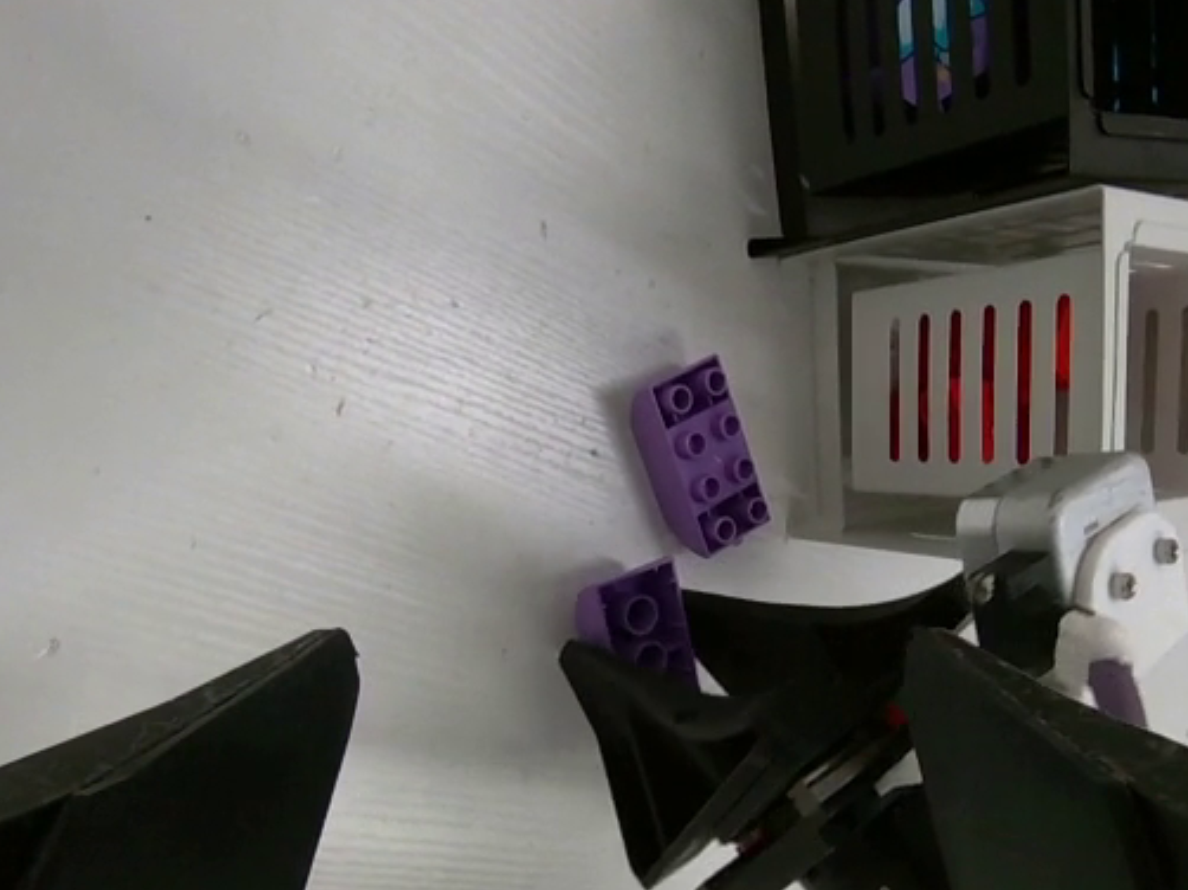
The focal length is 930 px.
[request] Is the width of the purple brick located at (687, 427) smaller than 20 millimetres?
[reply] No.
[request] Which way across the photo must the purple brick located at (687, 427) be dragged so that it reaches the white bin located at (1092, 320)? Answer right or left.
[reply] Right.
